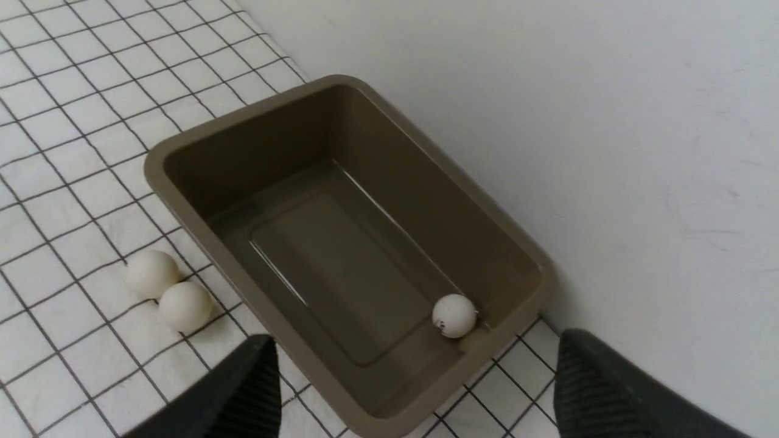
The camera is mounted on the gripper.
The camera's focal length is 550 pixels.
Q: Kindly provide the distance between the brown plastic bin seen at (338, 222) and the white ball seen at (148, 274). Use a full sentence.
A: A string stretched from the brown plastic bin seen at (338, 222) to the white ball seen at (148, 274) would measure 186 mm.
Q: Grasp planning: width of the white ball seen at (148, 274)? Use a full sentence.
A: To grasp the white ball seen at (148, 274), the gripper must open about 40 mm.
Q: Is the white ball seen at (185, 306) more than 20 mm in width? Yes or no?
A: Yes
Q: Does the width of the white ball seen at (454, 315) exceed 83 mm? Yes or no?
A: No
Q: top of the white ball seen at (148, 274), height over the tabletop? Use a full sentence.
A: Measured up from the tabletop, the highest point of the white ball seen at (148, 274) is at 33 mm.
